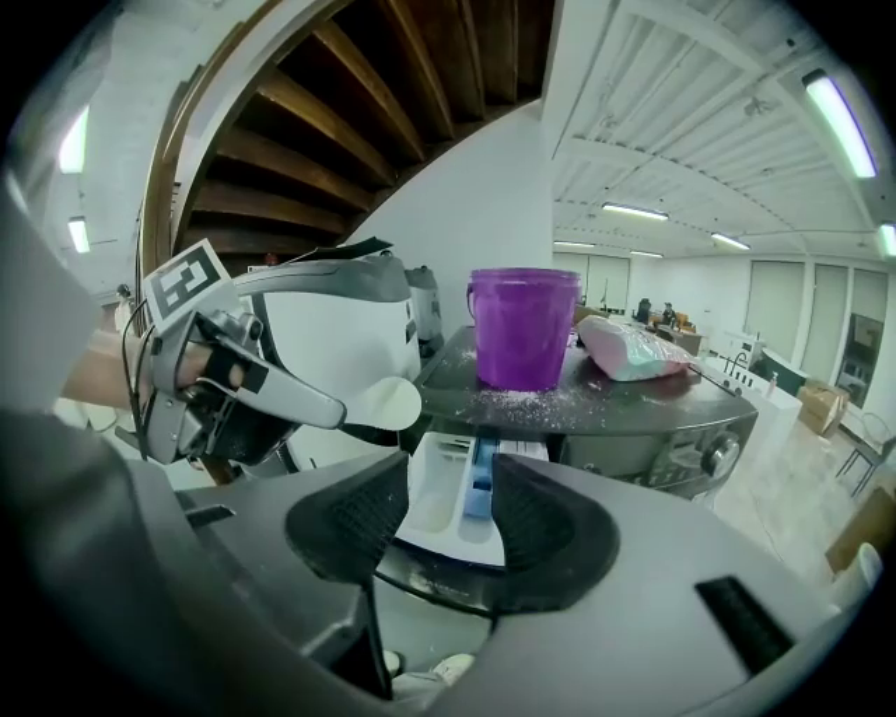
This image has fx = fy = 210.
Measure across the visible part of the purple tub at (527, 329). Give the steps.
Actual size ≈ 13.4 cm
Edge pixels: (475, 329), (570, 329)
Size in the image = 570 - 475 = 95 px
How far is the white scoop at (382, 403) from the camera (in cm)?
18.0
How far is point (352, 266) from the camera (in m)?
0.435
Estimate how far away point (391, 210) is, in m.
1.441
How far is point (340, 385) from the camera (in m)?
0.444
